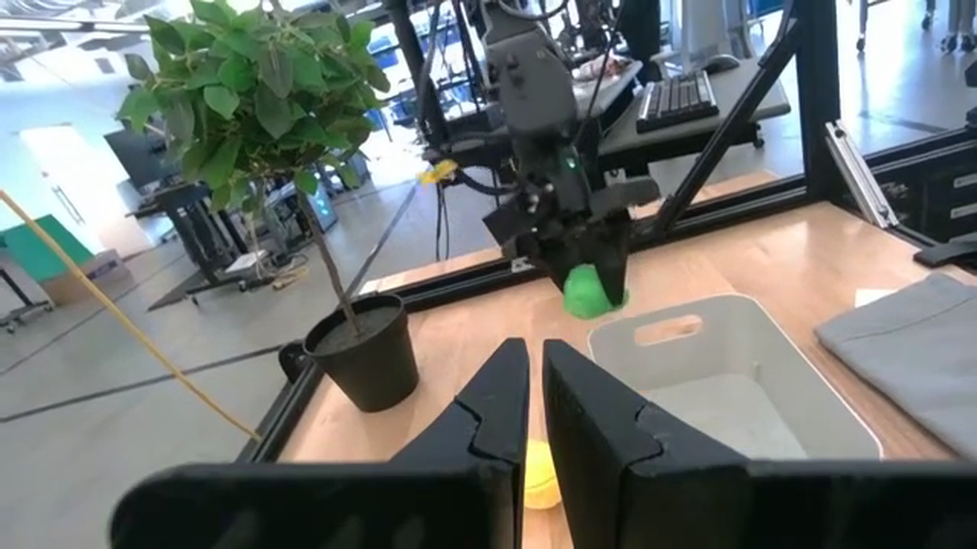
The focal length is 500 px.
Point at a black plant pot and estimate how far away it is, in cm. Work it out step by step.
Pixel: (368, 363)
Edge pixels: (334, 381), (406, 327)
Apparent span = √((406 - 334)² + (381 - 327)²) = 90 px
Physical span ≈ 9.6 cm
Depth = focal length × physical span / apparent span = 500 × 9.6 / 90 = 53.3 cm
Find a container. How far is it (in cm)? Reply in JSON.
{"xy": [704, 353], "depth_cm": 43.6}
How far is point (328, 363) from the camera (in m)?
0.52
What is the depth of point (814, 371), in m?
0.31
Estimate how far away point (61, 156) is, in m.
4.94
